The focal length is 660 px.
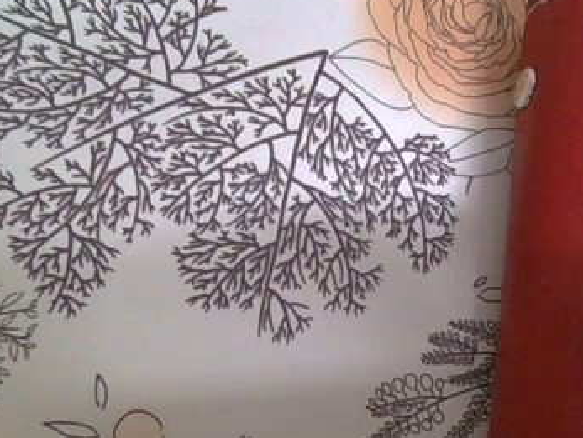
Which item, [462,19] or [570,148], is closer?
[570,148]

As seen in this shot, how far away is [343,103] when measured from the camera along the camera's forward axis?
111 millimetres

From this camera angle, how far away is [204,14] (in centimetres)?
11.0

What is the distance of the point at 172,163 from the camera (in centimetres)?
10.4

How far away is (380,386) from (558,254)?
3.4cm

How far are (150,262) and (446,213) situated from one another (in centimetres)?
4.9

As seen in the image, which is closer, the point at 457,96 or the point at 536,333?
the point at 536,333

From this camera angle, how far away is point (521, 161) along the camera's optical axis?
102 mm

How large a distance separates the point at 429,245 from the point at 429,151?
0.016 m

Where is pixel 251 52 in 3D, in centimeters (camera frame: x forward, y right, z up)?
(11.0, -0.6, 2.7)

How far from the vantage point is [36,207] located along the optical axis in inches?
3.94

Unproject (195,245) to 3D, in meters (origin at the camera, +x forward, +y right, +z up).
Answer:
(0.103, -0.015, -0.004)

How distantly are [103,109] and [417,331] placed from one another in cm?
6.1

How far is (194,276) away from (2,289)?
0.028 meters

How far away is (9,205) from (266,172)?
39 mm

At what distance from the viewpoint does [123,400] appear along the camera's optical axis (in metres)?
0.097

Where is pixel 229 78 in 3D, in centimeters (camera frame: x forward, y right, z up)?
(10.8, -1.0, 2.2)

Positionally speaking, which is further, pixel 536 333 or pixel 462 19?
pixel 462 19

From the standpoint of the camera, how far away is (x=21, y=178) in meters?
0.100

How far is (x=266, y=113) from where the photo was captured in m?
0.108

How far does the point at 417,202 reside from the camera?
0.359 ft
